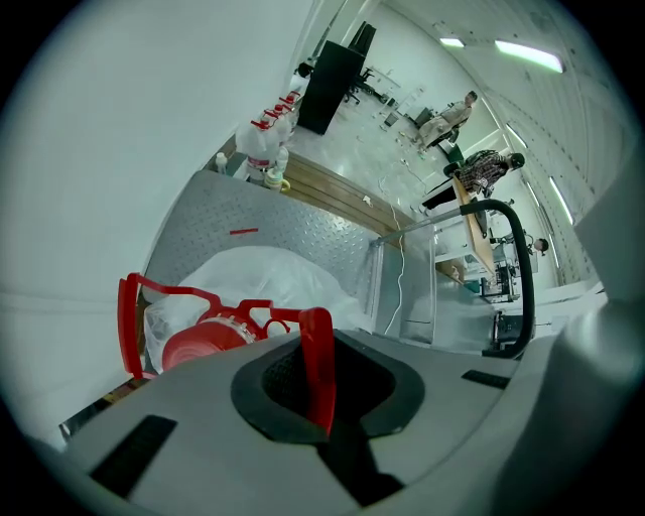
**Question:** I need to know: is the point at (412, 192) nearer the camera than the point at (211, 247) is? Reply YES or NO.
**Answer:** NO

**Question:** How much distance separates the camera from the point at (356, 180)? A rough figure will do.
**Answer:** approx. 1.6 metres

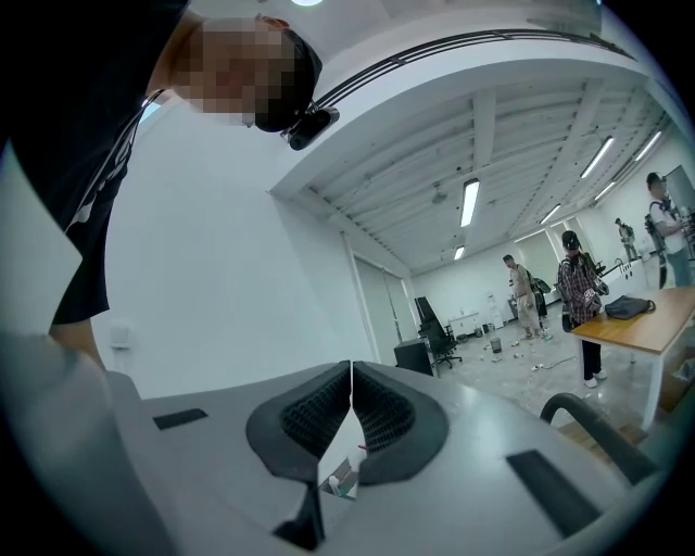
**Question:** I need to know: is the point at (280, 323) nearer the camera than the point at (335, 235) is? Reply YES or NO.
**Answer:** YES

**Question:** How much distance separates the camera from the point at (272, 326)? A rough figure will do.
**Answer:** approx. 0.9 metres

